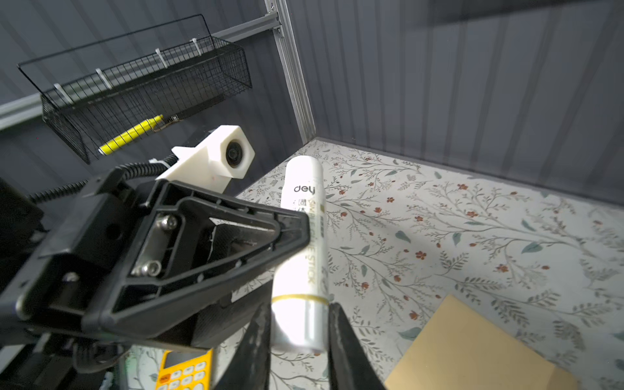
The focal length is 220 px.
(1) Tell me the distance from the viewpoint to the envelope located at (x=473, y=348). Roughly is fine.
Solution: 27cm.
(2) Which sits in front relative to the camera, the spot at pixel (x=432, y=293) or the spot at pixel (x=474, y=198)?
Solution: The spot at pixel (x=432, y=293).
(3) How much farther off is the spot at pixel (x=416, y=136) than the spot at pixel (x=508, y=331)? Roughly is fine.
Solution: 30cm.
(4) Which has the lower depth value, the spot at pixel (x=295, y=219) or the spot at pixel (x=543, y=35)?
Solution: The spot at pixel (x=295, y=219).
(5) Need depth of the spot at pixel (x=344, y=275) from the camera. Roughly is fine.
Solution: 39cm.
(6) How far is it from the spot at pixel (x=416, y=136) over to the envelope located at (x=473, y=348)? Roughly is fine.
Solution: 45cm.
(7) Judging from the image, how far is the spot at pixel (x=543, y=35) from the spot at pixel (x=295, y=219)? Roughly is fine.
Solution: 50cm.
